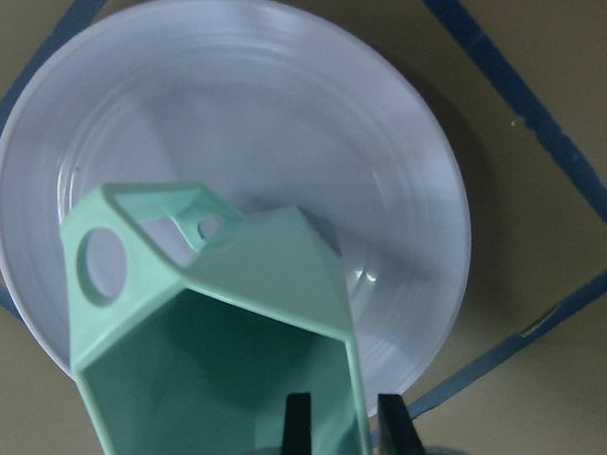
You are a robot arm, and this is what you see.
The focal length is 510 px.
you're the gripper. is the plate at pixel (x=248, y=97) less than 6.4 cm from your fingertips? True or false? False
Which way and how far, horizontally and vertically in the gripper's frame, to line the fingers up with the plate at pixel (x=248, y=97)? Left by 3.6 cm; up by 11.1 cm
